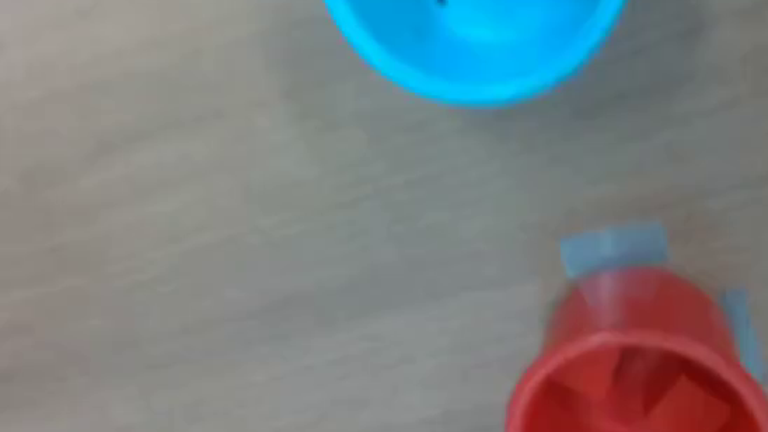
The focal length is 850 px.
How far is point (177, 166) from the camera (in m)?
0.390
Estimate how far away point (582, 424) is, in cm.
37.5
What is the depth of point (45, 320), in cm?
43.5
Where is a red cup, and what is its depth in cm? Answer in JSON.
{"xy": [636, 410], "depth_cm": 37.5}
